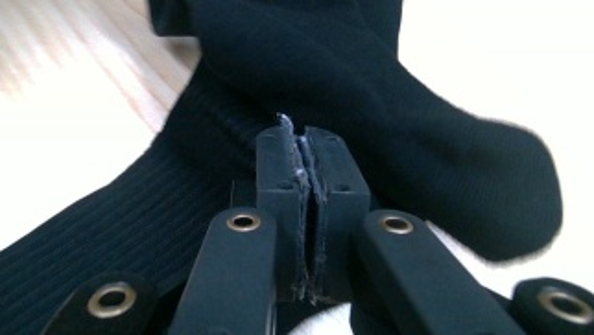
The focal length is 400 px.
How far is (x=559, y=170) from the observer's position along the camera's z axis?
0.16 metres

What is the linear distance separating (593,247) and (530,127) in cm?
4.9

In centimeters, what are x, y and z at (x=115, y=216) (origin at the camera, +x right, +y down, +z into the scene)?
(-5.1, 1.4, 11.0)

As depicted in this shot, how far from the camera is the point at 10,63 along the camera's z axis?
5.68 inches

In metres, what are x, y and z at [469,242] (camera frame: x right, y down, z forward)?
(0.046, 0.020, 0.113)

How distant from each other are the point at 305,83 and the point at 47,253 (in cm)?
9.0

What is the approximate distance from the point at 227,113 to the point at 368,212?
0.194 ft

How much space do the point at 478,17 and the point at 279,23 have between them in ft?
0.42

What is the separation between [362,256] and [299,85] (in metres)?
0.05

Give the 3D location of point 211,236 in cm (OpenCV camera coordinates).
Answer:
(-1.5, 1.2, 6.8)

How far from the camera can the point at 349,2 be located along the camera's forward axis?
0.15 metres

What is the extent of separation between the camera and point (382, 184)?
0.11 meters

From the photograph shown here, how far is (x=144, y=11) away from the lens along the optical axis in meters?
0.17

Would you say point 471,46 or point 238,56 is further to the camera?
point 471,46

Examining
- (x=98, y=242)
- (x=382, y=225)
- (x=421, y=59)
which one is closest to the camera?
(x=382, y=225)

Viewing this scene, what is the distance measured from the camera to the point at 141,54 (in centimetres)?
15.6

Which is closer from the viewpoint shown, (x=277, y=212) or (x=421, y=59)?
(x=277, y=212)

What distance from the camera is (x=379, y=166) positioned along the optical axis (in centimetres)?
11.1

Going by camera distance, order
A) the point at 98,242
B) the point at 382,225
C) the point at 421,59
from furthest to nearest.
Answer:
the point at 421,59, the point at 98,242, the point at 382,225

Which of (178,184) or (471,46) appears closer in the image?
(178,184)

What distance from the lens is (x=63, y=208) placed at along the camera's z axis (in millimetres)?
121

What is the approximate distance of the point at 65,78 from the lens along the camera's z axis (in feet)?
0.47

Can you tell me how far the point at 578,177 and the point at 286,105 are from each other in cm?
12.0
